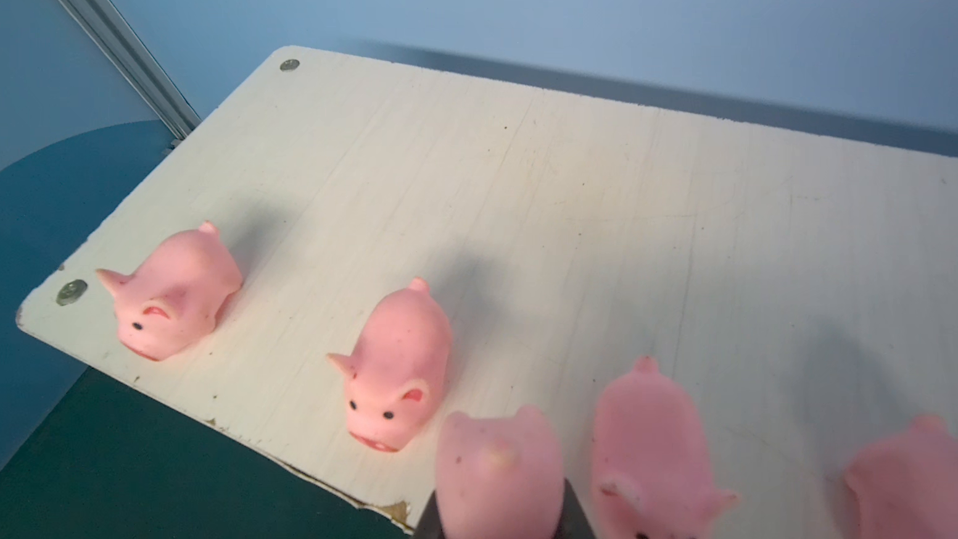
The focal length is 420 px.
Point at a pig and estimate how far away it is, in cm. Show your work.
Position in the image: (169, 297)
Opposite edges: (154, 250), (196, 340)
Span in pixels = √((196 - 154)² + (340 - 250)²) = 99 px
Physical span ≈ 3.5 cm
Depth = focal length × physical span / span in pixels = 420 × 3.5 / 99 = 14.8 cm
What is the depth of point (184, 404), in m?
0.15
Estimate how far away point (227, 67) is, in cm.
51.0
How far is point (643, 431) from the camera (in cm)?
11.0
